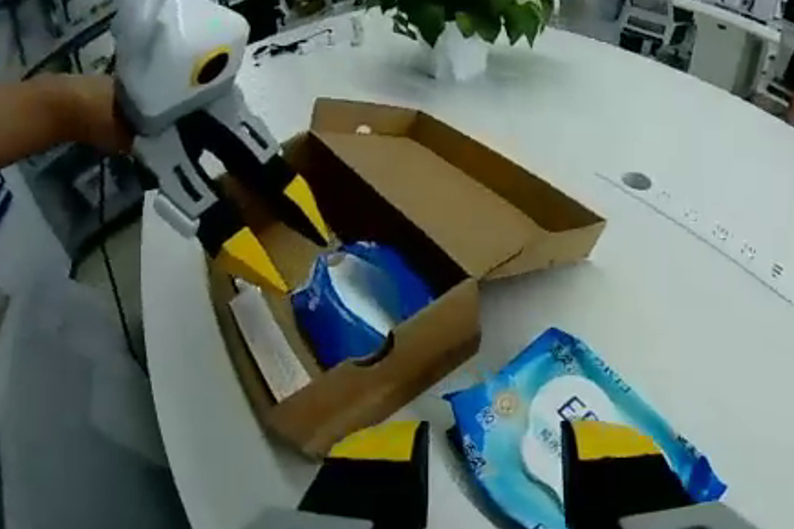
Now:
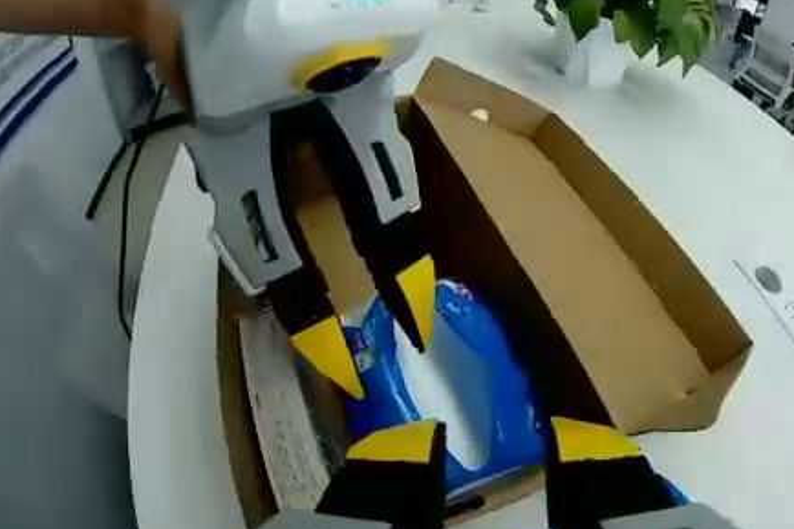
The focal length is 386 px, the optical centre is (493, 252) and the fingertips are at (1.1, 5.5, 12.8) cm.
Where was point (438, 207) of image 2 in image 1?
[345, 200]
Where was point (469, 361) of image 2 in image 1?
[383, 280]
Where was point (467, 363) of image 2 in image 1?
[382, 282]
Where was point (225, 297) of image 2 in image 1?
[214, 286]
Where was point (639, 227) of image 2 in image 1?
[499, 171]
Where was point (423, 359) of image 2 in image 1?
[352, 284]
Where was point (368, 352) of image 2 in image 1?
[317, 296]
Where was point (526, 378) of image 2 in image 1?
[423, 282]
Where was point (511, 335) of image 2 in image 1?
[407, 259]
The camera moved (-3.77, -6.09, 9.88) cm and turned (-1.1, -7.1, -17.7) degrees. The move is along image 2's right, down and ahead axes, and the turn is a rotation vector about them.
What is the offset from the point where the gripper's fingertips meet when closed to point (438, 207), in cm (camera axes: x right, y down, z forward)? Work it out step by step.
Match in image 1: (345, 200)
Lens distortion: too large to triangulate
Depth ≈ 27.9 cm
Right of the camera = (x - centre x) × depth / focal length = (438 - 493) × 27.9 / 386 = -4.0 cm
Down from the camera = (y - centre y) × depth / focal length = (207 - 252) × 27.9 / 386 = -3.3 cm
Offset = (right, down, depth) - fingertips = (-4.0, -3.3, 27.9) - (1.1, 5.5, 12.8) = (-5.1, -8.8, 15.1) cm
Between the fingers? no
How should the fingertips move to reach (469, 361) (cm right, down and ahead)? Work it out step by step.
Match in image 1: (383, 280)
Lens distortion: small
Corrected for the turn = (383, 280) rotated by (1.1, 7.1, 17.7) degrees = (430, 245)
Disparity in y = 245 - 361 = -116 px
Pixels from centre = 245 - 252 = -7 px
Depth = (focal length × move down - pixels from centre × move ahead) / disparity = (386 × (-6.09) - (-7) × 9.88) / (-116) = (-2350.74 - (-69.16)) / (-116) = -2281.58 / (-116) = 19.7 cm
Right of the camera ≈ -1.3 cm
Down from the camera ≈ 5.7 cm
Offset = (right, down, depth) - fingertips = (-1.3, 5.7, 19.7) - (1.1, 5.5, 12.8) = (-2.4, 0.2, 6.9) cm
Between the fingers? no
